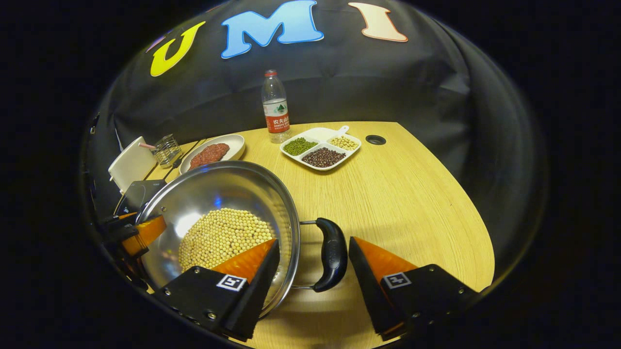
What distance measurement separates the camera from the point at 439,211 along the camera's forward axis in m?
0.19

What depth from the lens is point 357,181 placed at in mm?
271

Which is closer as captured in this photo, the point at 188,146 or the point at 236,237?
the point at 236,237

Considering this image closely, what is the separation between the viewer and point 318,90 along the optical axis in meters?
0.42

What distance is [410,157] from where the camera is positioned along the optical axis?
1.013 ft

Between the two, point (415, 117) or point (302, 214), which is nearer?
point (302, 214)

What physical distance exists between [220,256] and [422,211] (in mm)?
312

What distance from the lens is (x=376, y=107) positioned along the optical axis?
1.448 feet

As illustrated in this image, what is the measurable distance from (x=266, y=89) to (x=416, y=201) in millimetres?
419

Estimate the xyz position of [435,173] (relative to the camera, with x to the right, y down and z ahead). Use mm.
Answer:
(270, -13, 260)

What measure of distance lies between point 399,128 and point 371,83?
0.627 feet

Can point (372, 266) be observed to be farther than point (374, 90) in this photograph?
No

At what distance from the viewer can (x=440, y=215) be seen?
0.19 meters

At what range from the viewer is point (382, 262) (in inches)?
3.46

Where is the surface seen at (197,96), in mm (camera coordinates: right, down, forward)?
(-440, -356, 391)

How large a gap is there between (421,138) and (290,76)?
537 mm

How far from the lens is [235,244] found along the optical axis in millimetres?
178
